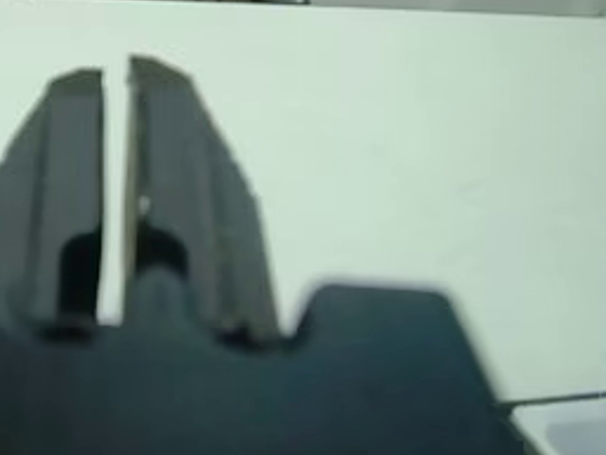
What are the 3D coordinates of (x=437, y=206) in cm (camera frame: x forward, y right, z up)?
(38.2, 6.4, 1.2)

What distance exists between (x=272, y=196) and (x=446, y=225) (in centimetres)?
8.3

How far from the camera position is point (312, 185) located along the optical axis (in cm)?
37.4

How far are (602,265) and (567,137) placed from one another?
0.161 m

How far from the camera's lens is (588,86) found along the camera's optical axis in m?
0.619

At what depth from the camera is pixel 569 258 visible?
1.187ft

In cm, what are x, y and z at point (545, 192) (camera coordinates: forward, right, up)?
(42.3, 12.5, 2.1)

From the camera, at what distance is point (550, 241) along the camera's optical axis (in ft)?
1.224

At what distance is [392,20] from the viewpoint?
72.0 cm

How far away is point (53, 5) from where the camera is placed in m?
0.588

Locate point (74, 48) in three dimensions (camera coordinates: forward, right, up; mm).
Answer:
(491, -166, 133)

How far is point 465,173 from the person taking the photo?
423 mm

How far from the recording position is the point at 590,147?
496 millimetres

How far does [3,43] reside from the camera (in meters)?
0.477
